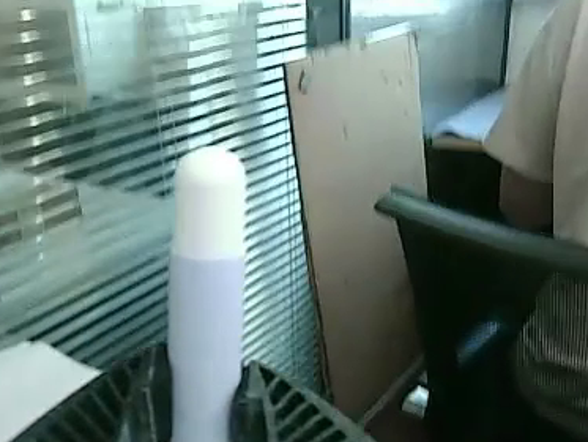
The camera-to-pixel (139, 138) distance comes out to ninety-nine centimetres.
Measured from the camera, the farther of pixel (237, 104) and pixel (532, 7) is pixel (532, 7).
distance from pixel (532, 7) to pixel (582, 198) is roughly one hundred forty-five centimetres
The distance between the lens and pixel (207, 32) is one hundred eight centimetres.
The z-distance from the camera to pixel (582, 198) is eighty-three centimetres.
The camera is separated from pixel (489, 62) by two hundred two centimetres.
